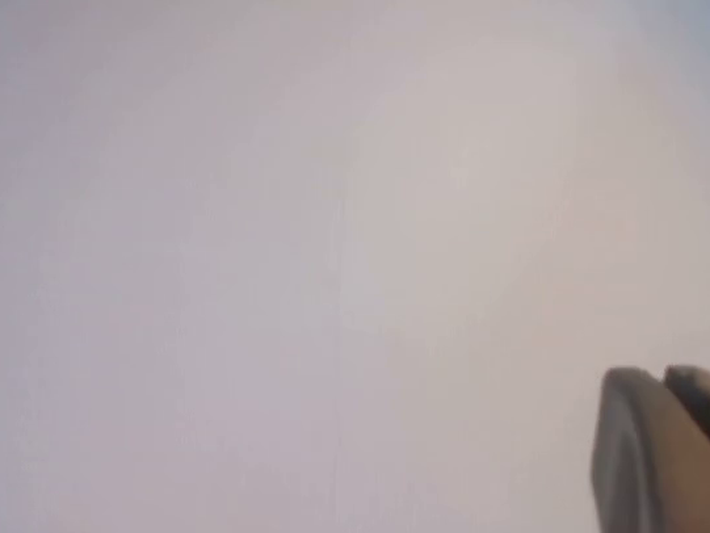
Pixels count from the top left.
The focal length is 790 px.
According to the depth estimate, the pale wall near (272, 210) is 83.7 centimetres from the camera.
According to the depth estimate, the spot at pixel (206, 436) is 81.1 centimetres from the camera.
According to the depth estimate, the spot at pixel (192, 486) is 80.3 centimetres from the camera.
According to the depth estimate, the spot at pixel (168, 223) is 83.3 centimetres from the camera.
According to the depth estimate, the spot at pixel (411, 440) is 80.7 centimetres from the camera.
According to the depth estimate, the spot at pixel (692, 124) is 83.4 centimetres from the camera.
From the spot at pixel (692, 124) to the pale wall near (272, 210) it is 44.7 centimetres.
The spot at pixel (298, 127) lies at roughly 84.4 centimetres from the camera.
